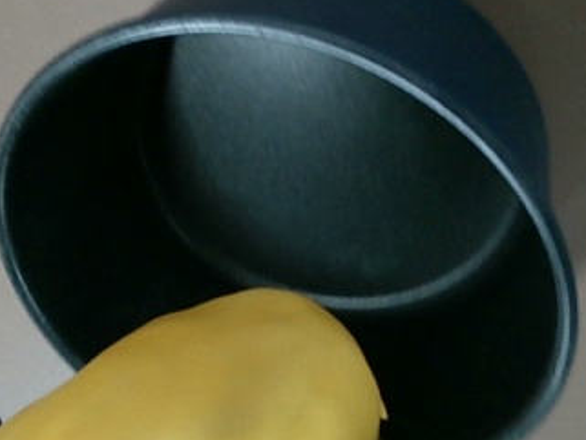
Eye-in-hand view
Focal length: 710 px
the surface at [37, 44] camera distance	27.6 centimeters
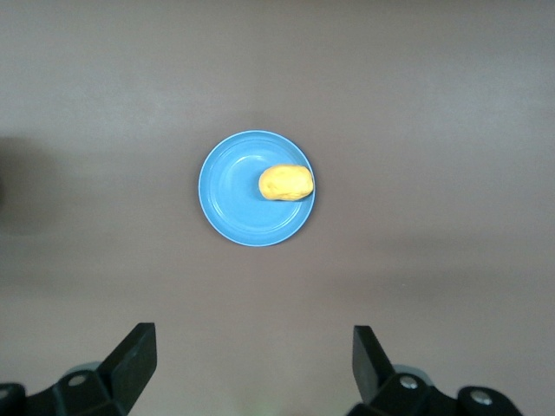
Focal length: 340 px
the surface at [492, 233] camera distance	60.1 centimeters
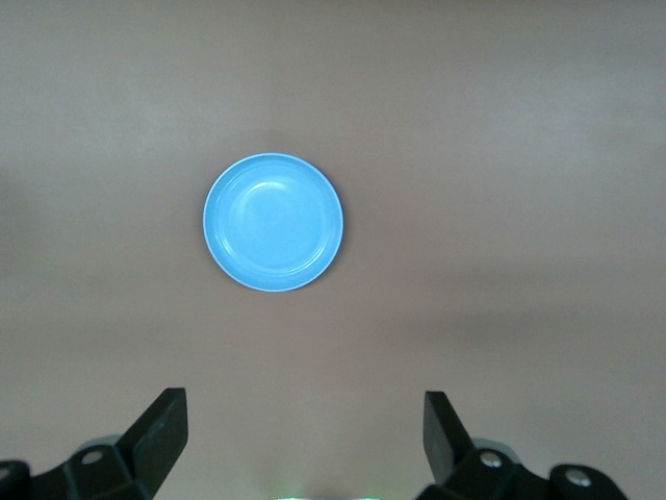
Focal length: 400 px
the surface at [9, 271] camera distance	60.6 centimeters
